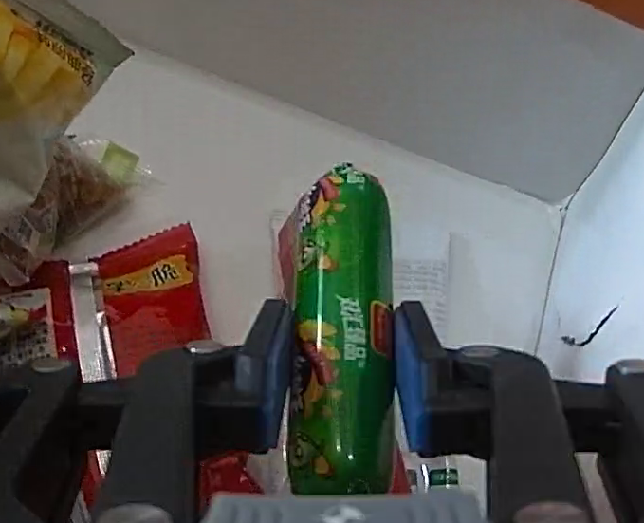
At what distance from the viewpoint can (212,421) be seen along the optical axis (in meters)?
0.10

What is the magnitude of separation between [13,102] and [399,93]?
0.14 metres

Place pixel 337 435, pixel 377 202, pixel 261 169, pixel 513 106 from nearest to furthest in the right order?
pixel 337 435 < pixel 377 202 < pixel 513 106 < pixel 261 169

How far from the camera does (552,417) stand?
0.260 feet

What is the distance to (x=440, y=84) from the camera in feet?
0.78

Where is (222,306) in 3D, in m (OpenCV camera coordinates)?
(-0.033, 0.015, 0.238)

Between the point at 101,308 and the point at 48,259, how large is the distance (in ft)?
0.10

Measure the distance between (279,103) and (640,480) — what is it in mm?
229

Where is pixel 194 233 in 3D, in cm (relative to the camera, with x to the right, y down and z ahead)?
(-4.5, -1.0, 24.9)

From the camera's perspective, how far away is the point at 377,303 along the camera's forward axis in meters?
0.14

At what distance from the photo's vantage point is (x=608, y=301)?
0.19 metres

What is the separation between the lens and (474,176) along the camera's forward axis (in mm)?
274

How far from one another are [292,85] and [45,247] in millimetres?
110

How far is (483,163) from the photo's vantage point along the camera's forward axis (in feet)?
0.86

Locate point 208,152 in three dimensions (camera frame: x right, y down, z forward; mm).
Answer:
(-43, -41, 265)

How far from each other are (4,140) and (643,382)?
0.15 metres

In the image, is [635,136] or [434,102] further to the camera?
[434,102]

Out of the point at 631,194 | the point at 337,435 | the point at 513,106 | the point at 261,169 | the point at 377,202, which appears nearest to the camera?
the point at 337,435

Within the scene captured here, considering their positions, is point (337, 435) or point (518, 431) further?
point (337, 435)

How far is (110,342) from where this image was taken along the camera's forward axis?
20.8 cm

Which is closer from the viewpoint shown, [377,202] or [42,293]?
[377,202]

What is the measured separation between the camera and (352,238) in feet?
0.47

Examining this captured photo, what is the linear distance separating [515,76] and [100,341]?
158mm
